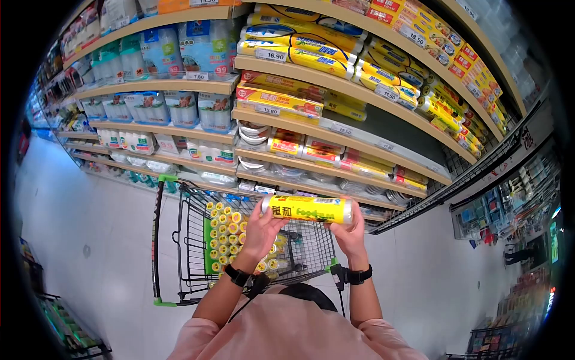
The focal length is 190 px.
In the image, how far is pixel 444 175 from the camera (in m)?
0.780

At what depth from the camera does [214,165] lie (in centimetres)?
100.6

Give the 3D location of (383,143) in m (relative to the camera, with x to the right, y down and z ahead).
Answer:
(0.370, -0.186, 0.696)

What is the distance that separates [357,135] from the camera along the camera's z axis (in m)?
0.679

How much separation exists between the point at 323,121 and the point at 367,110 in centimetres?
23.3

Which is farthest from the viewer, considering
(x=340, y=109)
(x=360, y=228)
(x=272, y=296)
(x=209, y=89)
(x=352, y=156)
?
(x=352, y=156)

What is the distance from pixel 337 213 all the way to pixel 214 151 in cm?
78.0

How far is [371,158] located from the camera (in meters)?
0.870

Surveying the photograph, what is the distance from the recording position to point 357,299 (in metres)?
0.381

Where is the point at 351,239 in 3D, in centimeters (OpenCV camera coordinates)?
(12.0, 11.1, 37.7)

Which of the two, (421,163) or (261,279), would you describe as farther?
(421,163)

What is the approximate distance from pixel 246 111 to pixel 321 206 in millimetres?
474

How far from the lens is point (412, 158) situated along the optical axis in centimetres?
74.0

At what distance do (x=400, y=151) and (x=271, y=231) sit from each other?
652 mm

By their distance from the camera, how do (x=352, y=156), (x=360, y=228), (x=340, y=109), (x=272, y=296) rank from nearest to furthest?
(x=360, y=228)
(x=272, y=296)
(x=340, y=109)
(x=352, y=156)

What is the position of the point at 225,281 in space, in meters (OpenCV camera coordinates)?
(-0.160, 0.210, 0.363)

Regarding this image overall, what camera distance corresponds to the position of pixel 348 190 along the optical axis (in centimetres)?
109.5

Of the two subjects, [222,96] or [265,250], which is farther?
[222,96]

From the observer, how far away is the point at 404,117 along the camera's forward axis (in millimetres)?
553

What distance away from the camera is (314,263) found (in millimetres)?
1068

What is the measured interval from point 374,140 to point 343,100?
0.223 meters

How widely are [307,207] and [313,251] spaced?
2.581ft

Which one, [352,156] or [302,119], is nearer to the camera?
[302,119]
